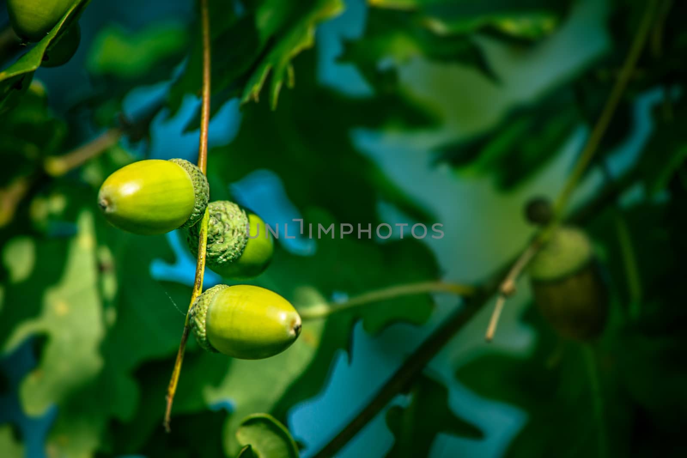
Checking: how far is the acorn cap at (201,316) from my camera right now, in cm?
About 21.9 cm
What's the end-to-end length of the cluster of acorns at (225,254), in cm?
About 5.3 cm
Straight-line distance, the acorn cap at (201,316) to the cluster of acorns at (225,254), in cm?
About 1.8 cm
Estimate how far from the lens the cluster of acorns at (225,254) is. (Unit: cm)
About 22.9 cm
